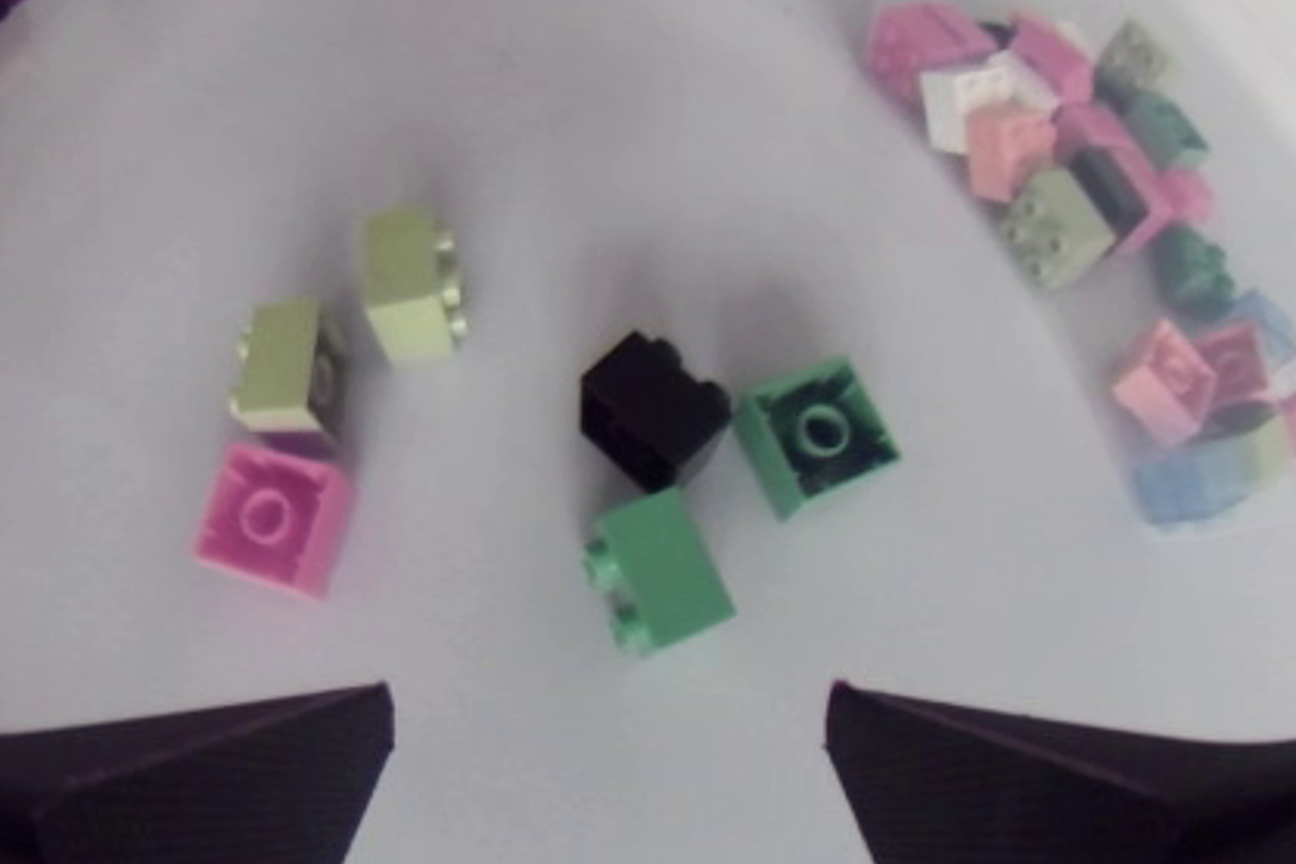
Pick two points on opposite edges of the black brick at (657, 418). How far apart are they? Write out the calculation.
True size ≈ 3.2 cm
Edges: (597, 363), (698, 455)
Size in the image = √((698 − 597)² + (455 − 363)²) = 137 px
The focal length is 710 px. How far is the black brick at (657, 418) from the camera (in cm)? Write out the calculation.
Depth = focal length × true size / size in the image = 710 × 3.2 / 137 = 16.6 cm
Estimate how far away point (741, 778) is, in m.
0.168
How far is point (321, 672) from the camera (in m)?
0.169
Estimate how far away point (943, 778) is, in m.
0.079
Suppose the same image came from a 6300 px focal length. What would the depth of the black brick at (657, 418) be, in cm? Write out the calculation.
Depth = focal length × true size / size in the image = 6300 × 3.2 / 137 = 147.2 cm
